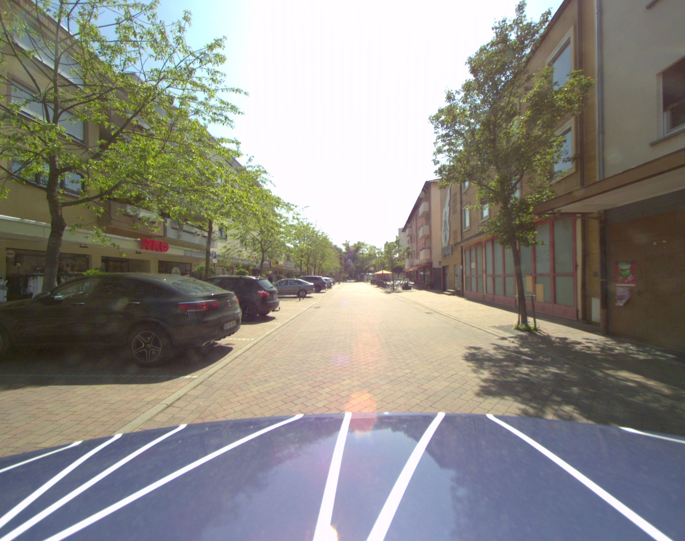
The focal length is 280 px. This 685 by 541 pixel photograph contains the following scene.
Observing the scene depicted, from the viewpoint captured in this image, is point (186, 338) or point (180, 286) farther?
point (180, 286)

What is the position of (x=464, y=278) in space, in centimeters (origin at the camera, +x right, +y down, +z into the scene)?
(874, 57, 1934)

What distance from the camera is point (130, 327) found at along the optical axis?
4.63 m

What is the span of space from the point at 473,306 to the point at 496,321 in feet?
14.6

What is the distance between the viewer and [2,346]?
4.86m

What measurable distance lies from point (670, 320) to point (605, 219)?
8.27ft

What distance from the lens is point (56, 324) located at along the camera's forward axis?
469 centimetres

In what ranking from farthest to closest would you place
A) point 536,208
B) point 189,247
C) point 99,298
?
point 189,247, point 536,208, point 99,298

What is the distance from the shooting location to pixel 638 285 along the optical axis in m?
5.68

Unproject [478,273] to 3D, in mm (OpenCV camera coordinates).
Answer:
(8371, 186, 16627)

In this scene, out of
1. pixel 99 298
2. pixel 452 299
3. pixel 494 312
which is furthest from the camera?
pixel 452 299

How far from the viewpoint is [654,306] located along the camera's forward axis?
538 centimetres

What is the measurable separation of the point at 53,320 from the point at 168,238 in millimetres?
15894

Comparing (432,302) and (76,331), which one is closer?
(76,331)

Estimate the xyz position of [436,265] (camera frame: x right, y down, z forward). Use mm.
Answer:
(10935, -603, 31436)

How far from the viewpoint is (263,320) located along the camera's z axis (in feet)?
35.2

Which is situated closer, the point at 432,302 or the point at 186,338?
the point at 186,338

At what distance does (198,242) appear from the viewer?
22.3 metres

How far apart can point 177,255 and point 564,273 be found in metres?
19.7

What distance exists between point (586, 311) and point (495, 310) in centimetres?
460

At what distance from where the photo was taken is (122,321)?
465cm

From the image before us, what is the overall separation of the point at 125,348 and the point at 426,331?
727 cm

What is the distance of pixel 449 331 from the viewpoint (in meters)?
8.44
